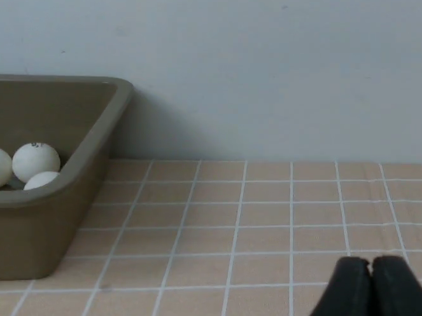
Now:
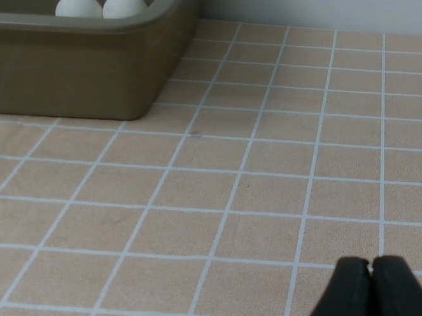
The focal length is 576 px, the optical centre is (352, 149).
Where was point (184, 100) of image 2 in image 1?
[94, 250]
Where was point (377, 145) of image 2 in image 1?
[285, 282]
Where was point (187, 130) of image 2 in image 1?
[97, 284]
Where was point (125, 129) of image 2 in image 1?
[33, 289]
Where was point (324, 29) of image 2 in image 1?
[234, 162]
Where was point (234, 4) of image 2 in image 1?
[145, 143]
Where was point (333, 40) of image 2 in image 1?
[243, 172]
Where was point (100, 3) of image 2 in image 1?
[10, 155]
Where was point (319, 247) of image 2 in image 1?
out of view
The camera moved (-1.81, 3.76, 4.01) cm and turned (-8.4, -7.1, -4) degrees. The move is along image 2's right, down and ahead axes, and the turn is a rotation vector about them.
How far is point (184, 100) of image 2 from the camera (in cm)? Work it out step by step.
Match in image 1: (94, 250)
Lens distortion: small
With the camera's turn undone = (94, 250) rotated by (8.4, 7.1, 4) degrees = (175, 147)
Disparity in y = 147 - 100 = 47 px
Pixels from centre = 147 - 149 = -2 px
Depth = (focal length · move down - pixels from centre · move ahead) / disparity = (576 · 3.76 - (-2) · 4.01) / 47 = (2165.76 - (-8.02)) / 47 = 2173.78 / 47 = 46.3 cm
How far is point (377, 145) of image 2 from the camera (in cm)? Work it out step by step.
Match in image 1: (285, 282)
Lens distortion: small
With the camera's turn undone = (285, 282) rotated by (8.4, 7.1, 4) degrees = (351, 192)
Disparity in y = 192 - 145 = 47 px
Pixels from centre = 192 - 149 = 43 px
Depth = (focal length · move down - pixels from centre · move ahead) / disparity = (576 · 3.76 - 43 · 4.01) / 47 = (2165.76 - 172.43) / 47 = 1993.33 / 47 = 42.4 cm
